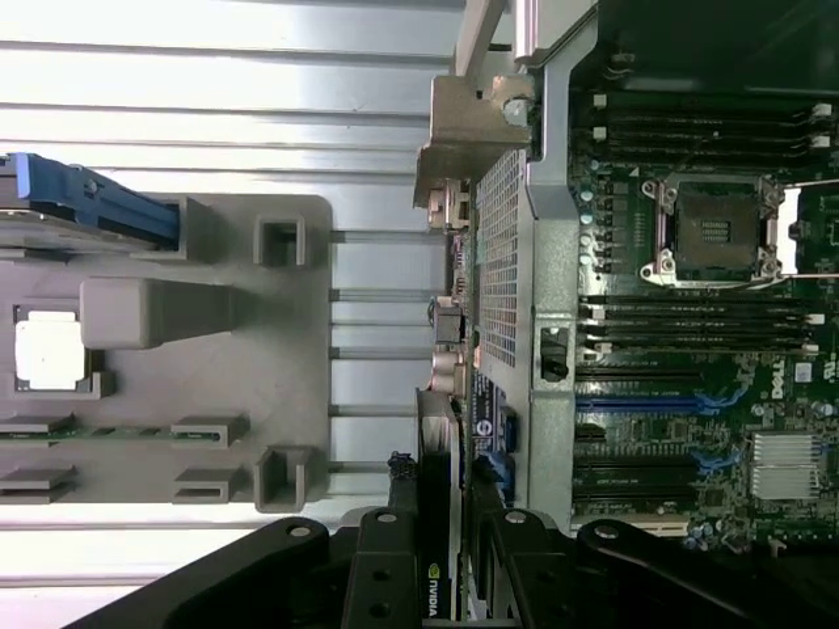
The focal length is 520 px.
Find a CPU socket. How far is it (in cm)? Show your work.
Position in the image: (715, 219)
Opposite edges: (656, 230), (774, 232)
Size in the image = √((774 - 656)² + (232 - 230)²) = 118 px
Real size ≈ 8.1 cm
Distance from the camera = focal length × real size / size in the image = 520 × 8.1 / 118 = 35.7 cm
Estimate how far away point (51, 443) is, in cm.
31.9
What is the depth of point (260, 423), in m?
0.349
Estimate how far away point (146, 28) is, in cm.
33.9
